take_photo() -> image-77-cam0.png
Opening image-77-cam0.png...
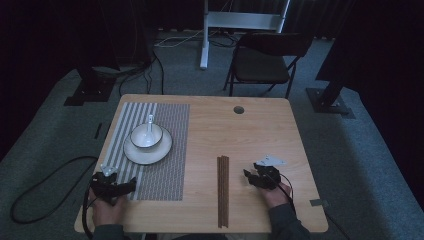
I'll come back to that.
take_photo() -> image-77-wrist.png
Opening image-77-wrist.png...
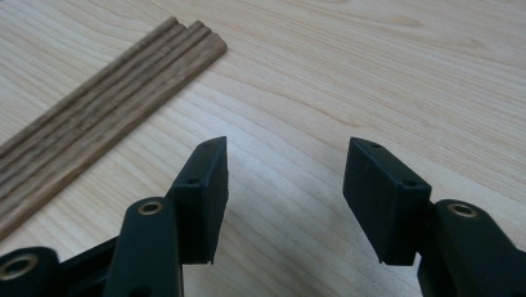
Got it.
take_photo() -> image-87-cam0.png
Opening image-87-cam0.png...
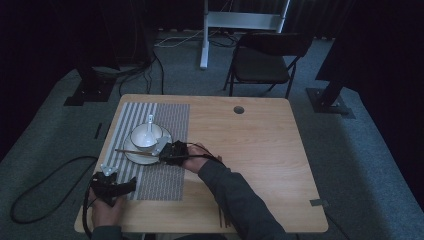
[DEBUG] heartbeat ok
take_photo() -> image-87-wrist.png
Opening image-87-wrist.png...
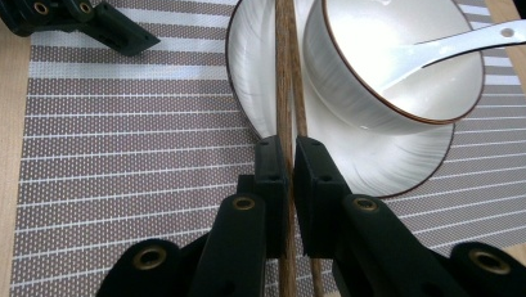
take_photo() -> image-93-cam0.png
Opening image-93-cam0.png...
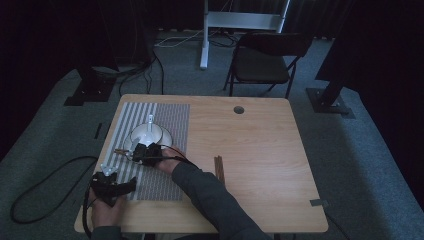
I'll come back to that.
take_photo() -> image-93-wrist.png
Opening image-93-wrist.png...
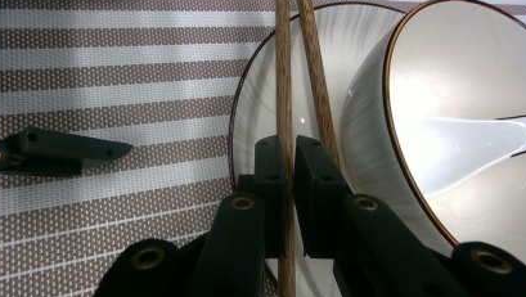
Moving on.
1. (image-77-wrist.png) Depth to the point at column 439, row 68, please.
Depth: 155 mm.
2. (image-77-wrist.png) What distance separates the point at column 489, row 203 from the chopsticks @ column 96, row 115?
Estimated: 178 mm.
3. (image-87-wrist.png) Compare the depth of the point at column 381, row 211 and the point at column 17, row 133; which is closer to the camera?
The point at column 381, row 211 sits closer.
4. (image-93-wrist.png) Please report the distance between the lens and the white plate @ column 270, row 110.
It's about 149 mm away.
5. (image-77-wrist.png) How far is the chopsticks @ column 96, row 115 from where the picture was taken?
133 mm from the camera.
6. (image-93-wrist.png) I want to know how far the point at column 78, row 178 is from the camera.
127 mm, roughly.
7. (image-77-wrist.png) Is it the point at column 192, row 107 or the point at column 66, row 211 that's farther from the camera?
The point at column 192, row 107 sits farther back.
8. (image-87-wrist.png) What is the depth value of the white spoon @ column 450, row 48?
Around 180 mm.
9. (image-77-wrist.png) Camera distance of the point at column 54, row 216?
Depth: 112 mm.
